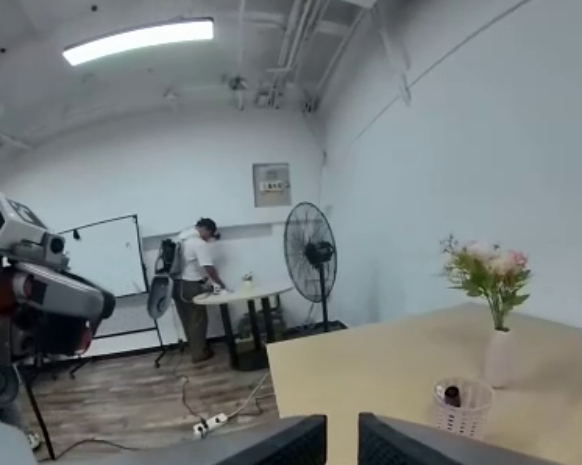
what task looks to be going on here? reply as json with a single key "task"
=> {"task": "handling a small dark item at the basket on the table"}
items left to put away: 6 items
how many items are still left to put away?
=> 6 items
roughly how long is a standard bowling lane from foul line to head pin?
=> about 60 feet (18 m)
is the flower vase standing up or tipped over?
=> the vase is standing upright.
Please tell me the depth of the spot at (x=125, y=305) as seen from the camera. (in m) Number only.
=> 2.70
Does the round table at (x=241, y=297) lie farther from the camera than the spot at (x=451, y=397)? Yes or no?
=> yes
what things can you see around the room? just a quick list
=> tables, flowers in a vase, basket, fan, whiteboard, power strip, person
